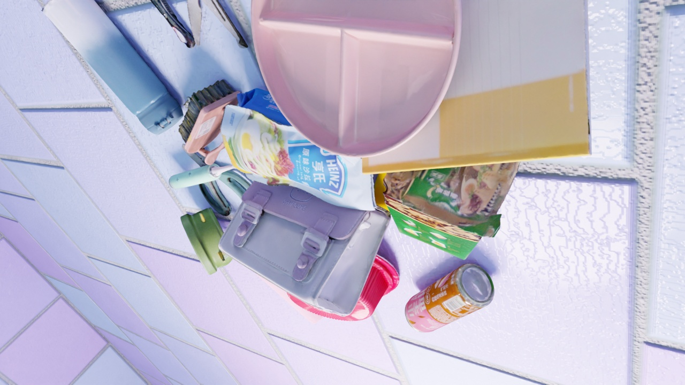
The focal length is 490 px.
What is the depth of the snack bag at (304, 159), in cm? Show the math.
Opposite edges: (220, 131), (374, 196)
True size parallel to the image plane: about 19.0 cm
Size in pixels = sqrt((374 - 220)^2 + (196 - 131)^2) = 167 px
Depth = focal length * true size / size in pixels = 490 * 19.0 / 167 = 55.7 cm
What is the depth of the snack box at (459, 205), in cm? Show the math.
Opposite edges: (383, 181), (513, 181)
True size parallel to the image plane: about 13.3 cm
Size in pixels = 513 - 383 = 130 px
Depth = focal length * true size / size in pixels = 490 * 13.3 / 130 = 50.1 cm
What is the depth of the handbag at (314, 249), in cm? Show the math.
Opposite edges: (235, 214), (372, 268)
True size parallel to the image plane: about 19.2 cm
Size in pixels = sqrt((372 - 235)^2 + (268 - 214)^2) = 147 px
Depth = focal length * true size / size in pixels = 490 * 19.2 / 147 = 64.0 cm
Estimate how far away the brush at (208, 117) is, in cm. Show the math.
Opposite edges: (224, 80), (199, 165)
True size parallel to the image plane: about 12.4 cm
Size in pixels = sqrt((224 - 199)^2 + (165 - 80)^2) = 89 px
Depth = focal length * true size / size in pixels = 490 * 12.4 / 89 = 68.3 cm
